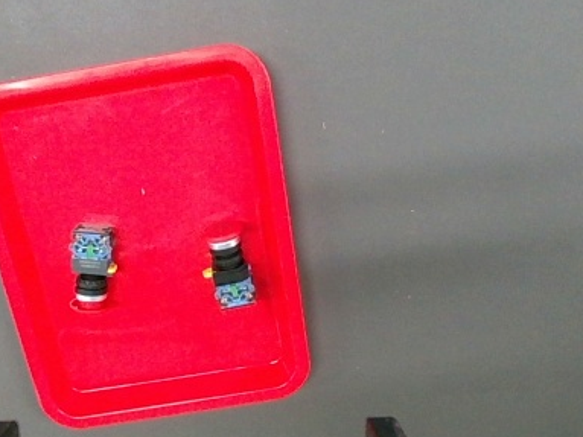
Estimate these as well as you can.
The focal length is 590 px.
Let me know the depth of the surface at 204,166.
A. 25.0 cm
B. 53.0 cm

B

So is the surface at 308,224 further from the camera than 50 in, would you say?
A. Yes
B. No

B

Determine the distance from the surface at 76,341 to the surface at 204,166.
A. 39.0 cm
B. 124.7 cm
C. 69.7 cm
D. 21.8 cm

D

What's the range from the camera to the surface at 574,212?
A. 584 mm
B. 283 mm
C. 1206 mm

A

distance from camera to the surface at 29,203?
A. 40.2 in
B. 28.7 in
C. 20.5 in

C

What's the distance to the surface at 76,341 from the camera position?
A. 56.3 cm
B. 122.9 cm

A

